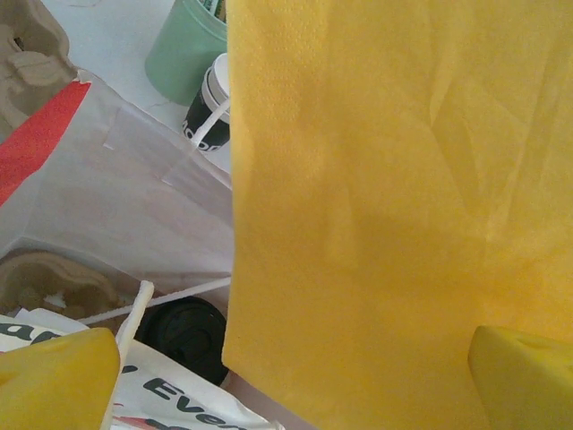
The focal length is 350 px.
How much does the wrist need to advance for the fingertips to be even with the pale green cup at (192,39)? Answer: 42.3 cm
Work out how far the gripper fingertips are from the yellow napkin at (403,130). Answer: 6.7 cm
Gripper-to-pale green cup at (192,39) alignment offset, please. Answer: 12.5 cm left and 7.9 cm up
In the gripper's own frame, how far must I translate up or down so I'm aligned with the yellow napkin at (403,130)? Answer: 5.0 cm up
